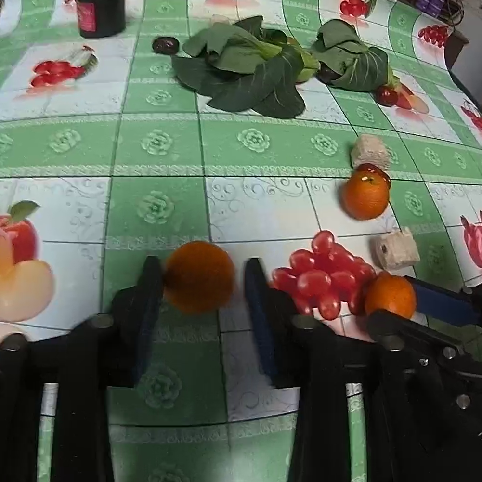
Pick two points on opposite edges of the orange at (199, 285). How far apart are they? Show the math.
Real span ≈ 2.9 cm
Endpoints: (199, 241), (199, 313)
Span in pixels = 313 - 241 = 72 px
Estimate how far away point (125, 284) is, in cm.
14.5
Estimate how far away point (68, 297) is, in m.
0.137
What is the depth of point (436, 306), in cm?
12.1
